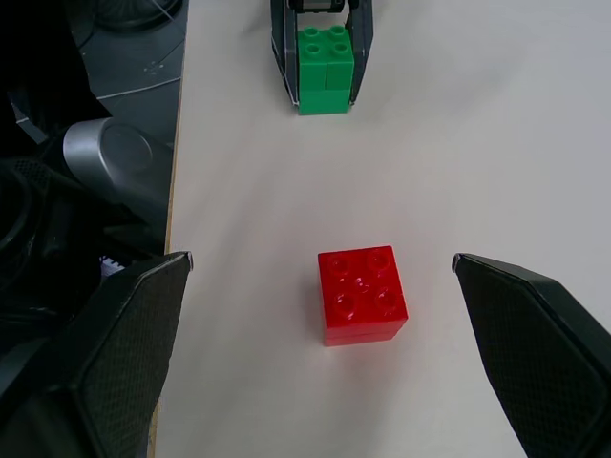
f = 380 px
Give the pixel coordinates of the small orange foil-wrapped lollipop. Not in frame.
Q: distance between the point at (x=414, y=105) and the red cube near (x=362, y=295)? 146 mm.
